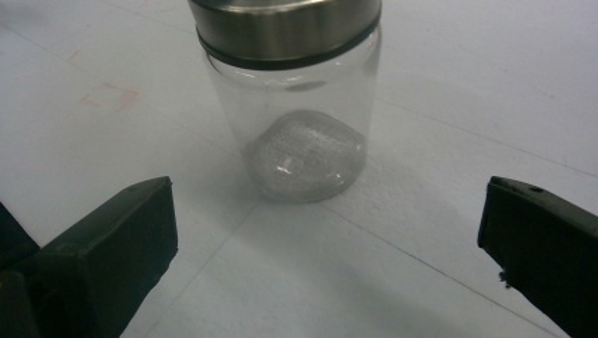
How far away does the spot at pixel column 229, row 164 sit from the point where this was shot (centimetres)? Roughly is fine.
19 centimetres
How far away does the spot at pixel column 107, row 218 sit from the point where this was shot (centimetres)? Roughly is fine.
7 centimetres
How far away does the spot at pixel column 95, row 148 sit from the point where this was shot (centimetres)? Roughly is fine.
22 centimetres
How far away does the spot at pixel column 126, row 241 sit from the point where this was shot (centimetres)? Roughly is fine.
7 centimetres
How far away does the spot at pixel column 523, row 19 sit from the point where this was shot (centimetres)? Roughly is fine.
25 centimetres
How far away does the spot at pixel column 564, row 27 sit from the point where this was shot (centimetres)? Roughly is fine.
24 centimetres
